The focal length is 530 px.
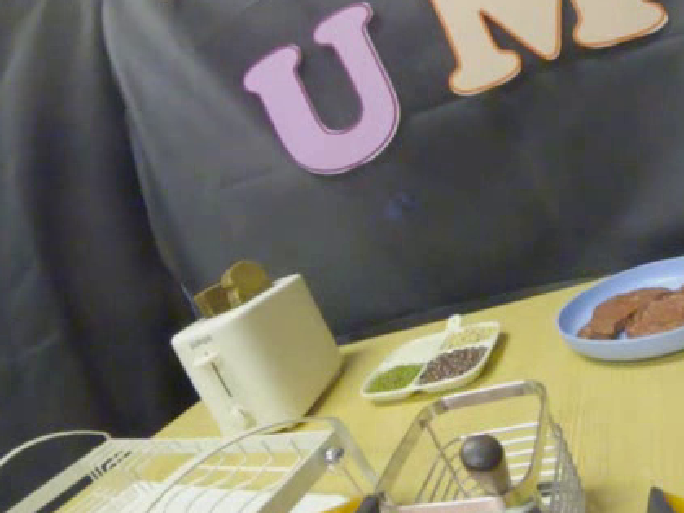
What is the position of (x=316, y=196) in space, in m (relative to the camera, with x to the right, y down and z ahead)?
(-0.051, -0.129, 1.006)

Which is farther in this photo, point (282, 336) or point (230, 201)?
point (230, 201)

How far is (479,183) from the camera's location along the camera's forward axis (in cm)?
83.6

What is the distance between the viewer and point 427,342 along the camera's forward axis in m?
0.66

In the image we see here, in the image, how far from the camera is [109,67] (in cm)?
118.7

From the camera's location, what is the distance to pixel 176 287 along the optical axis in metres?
1.20

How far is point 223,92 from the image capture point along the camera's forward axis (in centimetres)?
106.6

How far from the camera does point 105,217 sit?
112.6cm

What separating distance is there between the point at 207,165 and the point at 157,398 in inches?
22.15

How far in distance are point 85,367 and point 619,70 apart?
1.14 meters

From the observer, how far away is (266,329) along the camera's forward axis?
2.060 feet

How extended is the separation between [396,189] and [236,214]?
0.37 meters

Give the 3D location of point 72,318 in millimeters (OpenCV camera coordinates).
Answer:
(-582, 125, 1011)

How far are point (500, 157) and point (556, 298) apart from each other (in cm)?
29.7

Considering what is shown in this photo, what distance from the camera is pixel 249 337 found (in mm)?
602

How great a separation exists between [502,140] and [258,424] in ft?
1.93

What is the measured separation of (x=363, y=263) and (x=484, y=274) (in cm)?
23.1

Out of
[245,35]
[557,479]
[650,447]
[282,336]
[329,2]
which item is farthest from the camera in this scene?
[245,35]

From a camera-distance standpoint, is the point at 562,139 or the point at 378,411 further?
the point at 562,139

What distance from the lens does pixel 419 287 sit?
3.121ft

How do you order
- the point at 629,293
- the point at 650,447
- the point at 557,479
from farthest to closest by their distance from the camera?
the point at 629,293, the point at 650,447, the point at 557,479

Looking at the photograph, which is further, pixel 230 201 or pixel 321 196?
pixel 230 201

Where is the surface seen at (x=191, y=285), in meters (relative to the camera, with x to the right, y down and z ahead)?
(-0.352, 0.068, 1.196)
